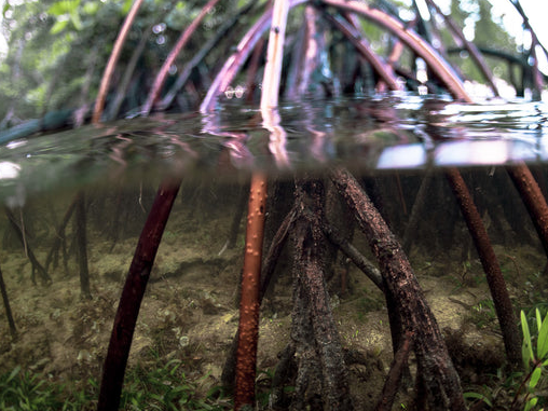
From the camera, point (347, 170) is more distant than the mangrove seedling near (538, 360) by 0.18 meters.
The depth at the green seedling leaf near (526, 342) is 0.92 meters.
The range from the camera to the mangrove prop root near (126, 339) is 0.98 meters.
Measured from the camera, point (536, 347) is 0.92 meters away.
